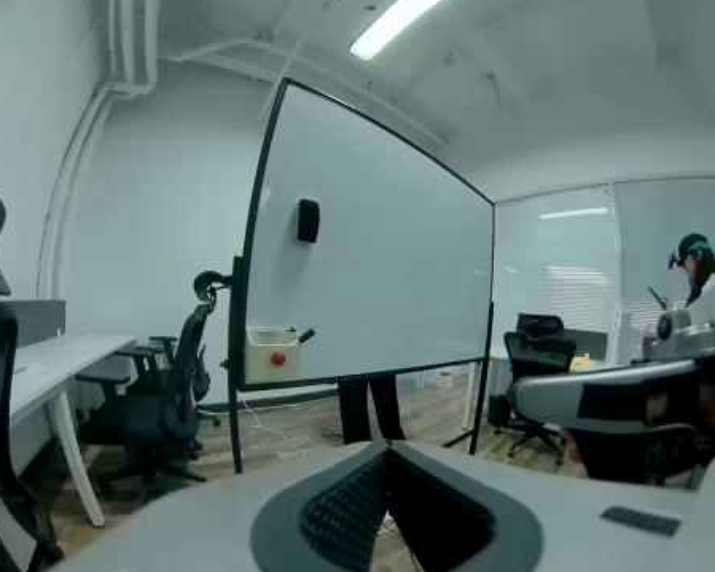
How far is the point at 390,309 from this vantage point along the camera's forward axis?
815 millimetres

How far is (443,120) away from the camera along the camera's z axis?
2.772 m

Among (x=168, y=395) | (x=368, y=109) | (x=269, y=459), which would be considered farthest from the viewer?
(x=368, y=109)

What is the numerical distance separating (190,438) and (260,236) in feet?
3.811

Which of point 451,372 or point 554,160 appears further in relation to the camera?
point 451,372

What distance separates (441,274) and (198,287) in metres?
1.182

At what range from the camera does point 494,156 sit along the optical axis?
2.628 m

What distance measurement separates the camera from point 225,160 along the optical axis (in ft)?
7.207

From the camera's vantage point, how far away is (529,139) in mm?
2266

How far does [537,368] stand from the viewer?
1.336 m

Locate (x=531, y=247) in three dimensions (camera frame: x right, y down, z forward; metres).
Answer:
(1.870, -0.475, 2.249)

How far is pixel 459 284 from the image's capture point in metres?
1.045

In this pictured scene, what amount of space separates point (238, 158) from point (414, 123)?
2081mm

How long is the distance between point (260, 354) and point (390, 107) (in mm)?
3119

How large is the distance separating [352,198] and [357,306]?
339mm

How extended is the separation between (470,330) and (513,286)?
67.64 inches

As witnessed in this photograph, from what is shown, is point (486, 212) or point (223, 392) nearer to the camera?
point (486, 212)

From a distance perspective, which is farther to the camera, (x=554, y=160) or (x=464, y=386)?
(x=464, y=386)

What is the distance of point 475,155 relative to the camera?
2.844 metres

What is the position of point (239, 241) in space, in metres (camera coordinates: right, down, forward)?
(-1.141, -0.449, 2.267)

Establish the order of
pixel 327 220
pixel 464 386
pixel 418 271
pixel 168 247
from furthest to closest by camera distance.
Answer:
pixel 464 386
pixel 168 247
pixel 418 271
pixel 327 220

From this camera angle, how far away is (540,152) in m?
2.177

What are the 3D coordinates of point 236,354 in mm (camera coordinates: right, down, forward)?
(-294, 157, 538)
